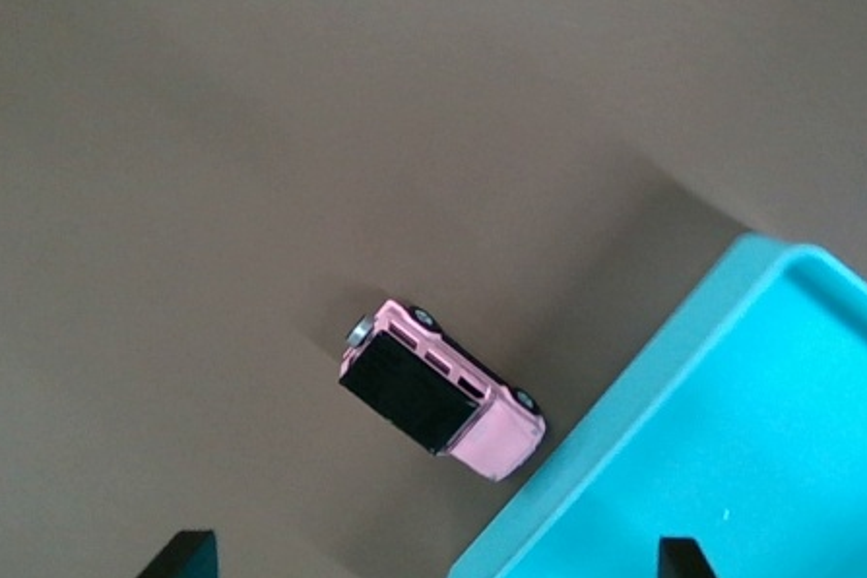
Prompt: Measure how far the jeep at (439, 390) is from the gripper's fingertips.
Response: about 10.3 in

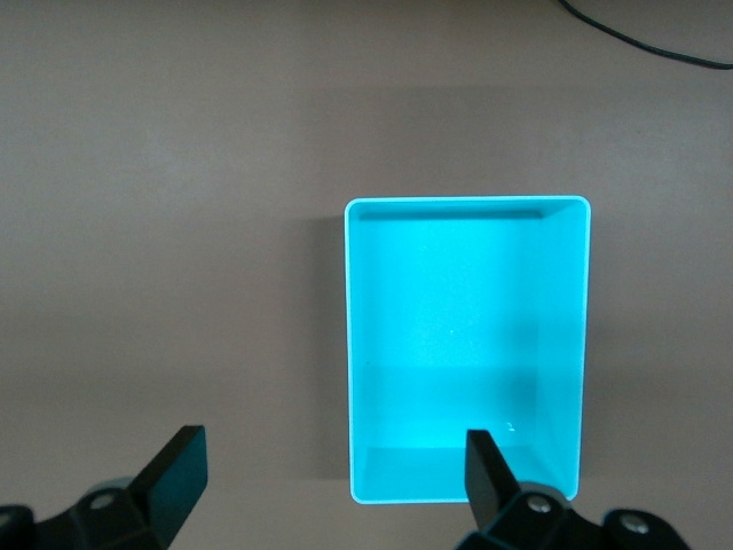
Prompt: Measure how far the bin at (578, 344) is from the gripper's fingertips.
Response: about 14.4 in

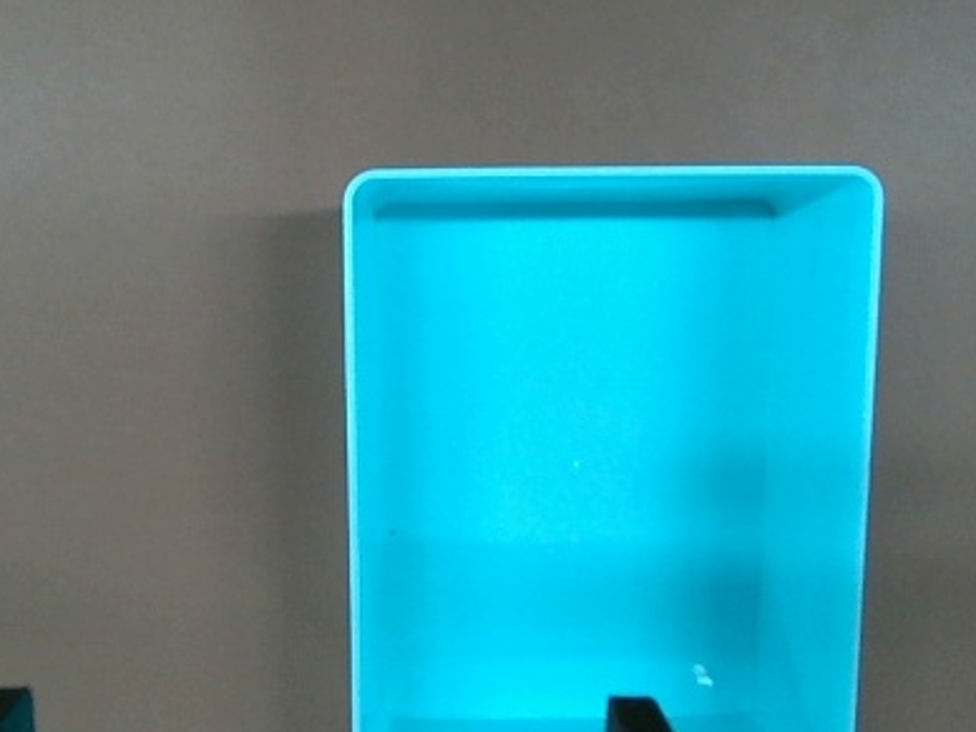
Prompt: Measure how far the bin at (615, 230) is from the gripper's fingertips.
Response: about 16.3 in

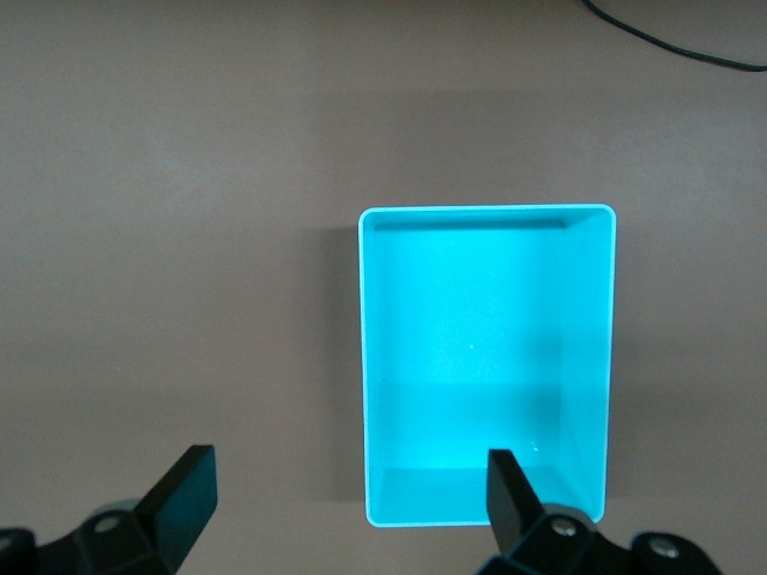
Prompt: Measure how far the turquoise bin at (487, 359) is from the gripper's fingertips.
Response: about 16.0 in

